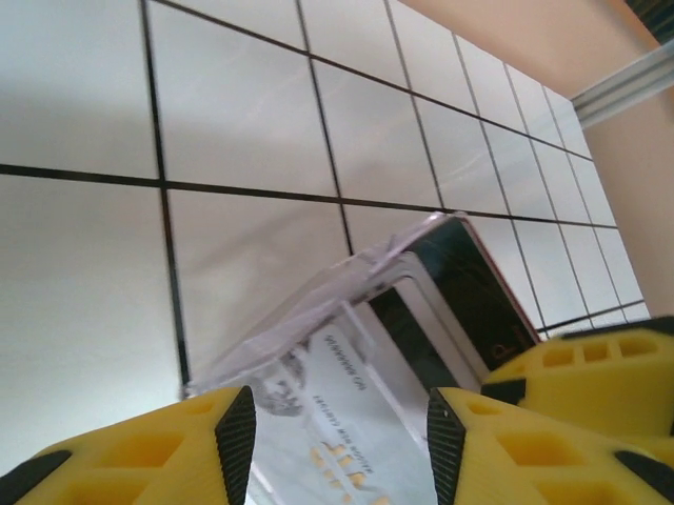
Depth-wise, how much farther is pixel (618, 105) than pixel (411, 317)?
0.444 meters

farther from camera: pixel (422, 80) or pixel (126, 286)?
pixel (422, 80)

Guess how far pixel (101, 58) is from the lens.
0.176 meters

